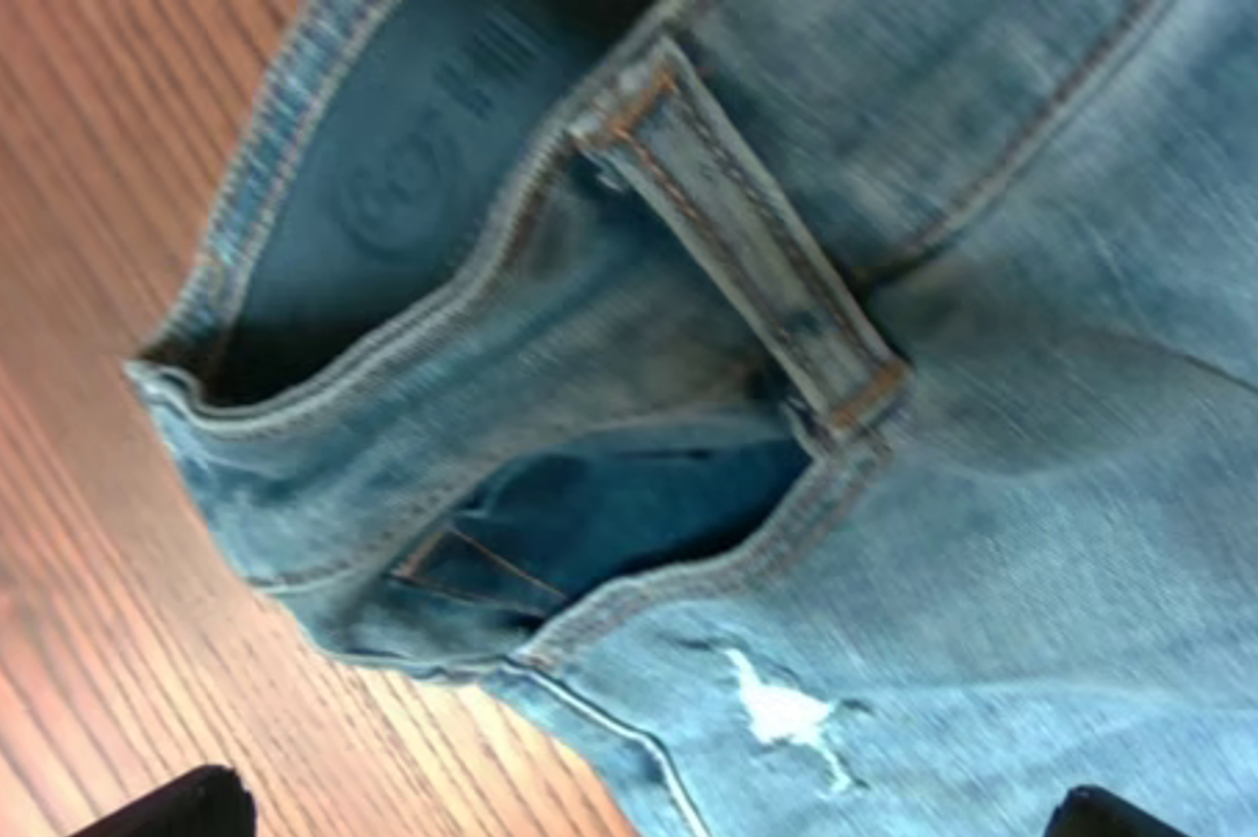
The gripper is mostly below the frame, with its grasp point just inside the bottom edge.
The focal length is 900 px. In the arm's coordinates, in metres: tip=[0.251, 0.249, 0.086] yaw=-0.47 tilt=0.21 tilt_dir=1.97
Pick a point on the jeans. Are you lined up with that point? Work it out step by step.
Jeans: pixel (624, 475)
Where the gripper would land: (713, 568)
Gap right in the image ~ -0.016 m
Gap up in the image ~ 0.018 m
Image right, in the arm's axes = (cos(yaw), sin(yaw)) = (cos(-0.47), sin(-0.47)) = (0.892, -0.453)
Image up, in the arm's axes = (-sin(yaw), cos(yaw)) = (0.453, 0.892)
Move = gap right * image right + gap up * image up = -0.016 * (0.892, -0.453) + 0.018 * (0.453, 0.892) = (-0.006, 0.023) m
New position = tip + move = (0.251, 0.249) + (-0.006, 0.023) = (0.245, 0.272) m
Length of the move = sqrt((-0.006)**2 + 0.023**2) = 0.024 m
Lined up (within 0.02 m)? 0.024 >= 0.02, so no
